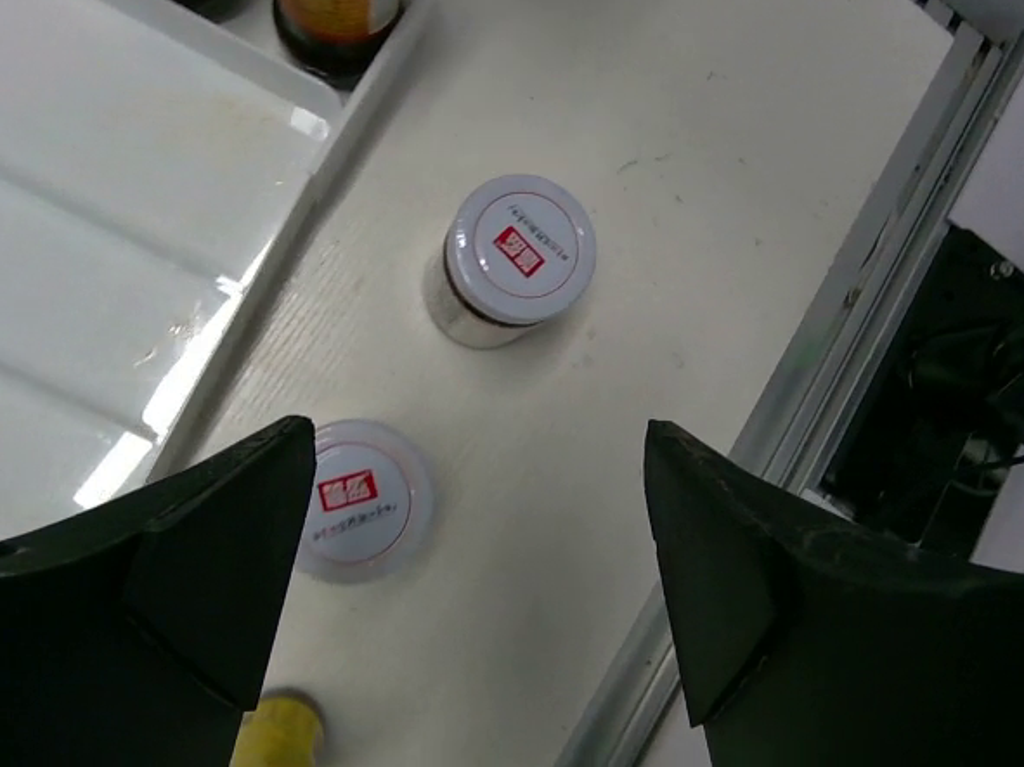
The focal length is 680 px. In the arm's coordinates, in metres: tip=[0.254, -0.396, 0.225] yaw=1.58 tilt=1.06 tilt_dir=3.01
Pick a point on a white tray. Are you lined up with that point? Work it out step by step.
White tray: at (149, 156)
Where the gripper would land if lowered vertically: (413, 448)
Error right in the picture ≈ -0.125 m
Error up in the picture ≈ 0.144 m
Picture right, in the arm's axes = (cos(yaw), sin(yaw)) = (cos(1.58), sin(1.58)) = (-0.009, 1.000)
Picture up, in the arm's axes = (-sin(yaw), cos(yaw)) = (-1.000, -0.009)
Move = error right * picture right + error up * picture up = -0.125 * (-0.009, 1.000) + 0.144 * (-1.000, -0.009) = (-0.143, -0.126) m
Goal = tip + move = (0.254, -0.396) + (-0.143, -0.126) = (0.111, -0.522) m
Length of the move = sqrt((-0.143)^2 + (-0.126)^2) = 0.191 m
Lined up (within 0.02 m)? 0.191 >= 0.02, so no
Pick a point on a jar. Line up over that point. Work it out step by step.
Jar: at (515, 264)
Where the gripper would land if lowered vertically: (413, 448)
Error right in the picture ≈ 0.038 m
Error up in the picture ≈ 0.075 m
Picture right, in the arm's axes = (cos(yaw), sin(yaw)) = (cos(1.58), sin(1.58)) = (-0.009, 1.000)
Picture up, in the arm's axes = (-sin(yaw), cos(yaw)) = (-1.000, -0.009)
Move = error right * picture right + error up * picture up = 0.038 * (-0.009, 1.000) + 0.075 * (-1.000, -0.009) = (-0.075, 0.037) m
Goal = tip + move = (0.254, -0.396) + (-0.075, 0.037) = (0.179, -0.359) m
Length of the move = sqrt((-0.075)^2 + 0.037^2) = 0.084 m
Lined up before moving (within 0.02 m)? 0.084 >= 0.02, so no
